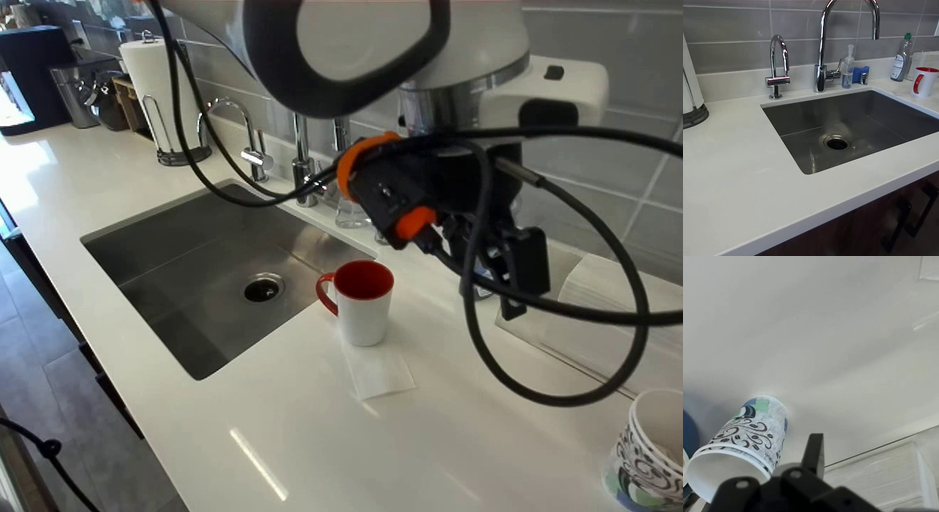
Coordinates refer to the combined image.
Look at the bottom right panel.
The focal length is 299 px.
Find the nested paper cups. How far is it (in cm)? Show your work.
Location: (750, 433)
Edge pixels: (700, 496), (787, 411)
Span in the image = sqrt((787 - 700)^2 + (496 - 411)^2) = 122 px
Actual span: about 13.5 cm
Distance = focal length * actual span / span in the image = 299 * 13.5 / 122 = 33.1 cm
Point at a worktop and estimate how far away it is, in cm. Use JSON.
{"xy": [839, 358], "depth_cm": 34.9}
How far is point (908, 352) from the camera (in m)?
0.339
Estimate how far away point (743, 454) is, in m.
0.280
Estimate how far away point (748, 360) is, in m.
0.359
